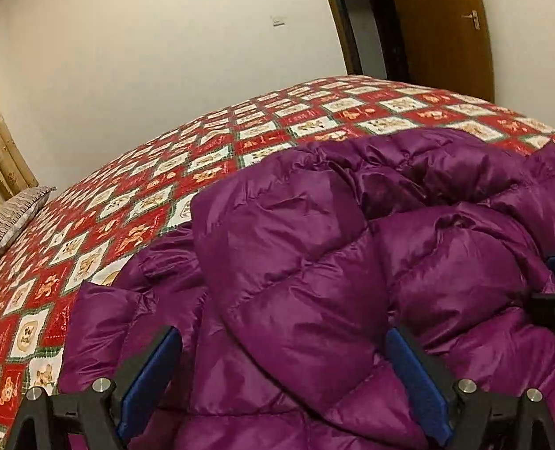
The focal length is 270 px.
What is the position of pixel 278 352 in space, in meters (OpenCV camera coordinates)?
(0.000, 0.047, 0.094)

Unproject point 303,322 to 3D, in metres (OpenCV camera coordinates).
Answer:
(0.010, 0.036, 0.096)

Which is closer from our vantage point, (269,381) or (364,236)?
(269,381)

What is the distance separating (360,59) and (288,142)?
3.750 m

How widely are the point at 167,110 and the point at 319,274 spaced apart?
193.0cm

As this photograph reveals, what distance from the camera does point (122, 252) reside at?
28.0 cm

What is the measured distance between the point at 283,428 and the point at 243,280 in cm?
6.3

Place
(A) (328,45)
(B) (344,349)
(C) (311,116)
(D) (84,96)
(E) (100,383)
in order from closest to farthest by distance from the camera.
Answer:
1. (E) (100,383)
2. (B) (344,349)
3. (C) (311,116)
4. (D) (84,96)
5. (A) (328,45)

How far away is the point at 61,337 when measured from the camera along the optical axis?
201mm

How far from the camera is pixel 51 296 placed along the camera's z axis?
0.275 m

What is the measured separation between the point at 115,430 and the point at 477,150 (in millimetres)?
231

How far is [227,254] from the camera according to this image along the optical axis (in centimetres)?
12.5

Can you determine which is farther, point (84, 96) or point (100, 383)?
point (84, 96)

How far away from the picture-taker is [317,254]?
0.373ft

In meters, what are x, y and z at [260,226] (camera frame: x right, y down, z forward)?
(-0.008, 0.001, 0.126)

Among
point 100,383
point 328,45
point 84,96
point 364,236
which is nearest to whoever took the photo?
point 100,383

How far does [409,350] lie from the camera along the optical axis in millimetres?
80

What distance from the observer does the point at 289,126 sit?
1.635 feet

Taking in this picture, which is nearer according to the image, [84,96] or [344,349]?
[344,349]

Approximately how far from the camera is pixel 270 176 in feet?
0.506

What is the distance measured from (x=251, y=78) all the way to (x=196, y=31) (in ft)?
1.792

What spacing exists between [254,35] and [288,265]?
202.7 cm

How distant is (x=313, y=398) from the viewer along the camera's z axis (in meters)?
0.083
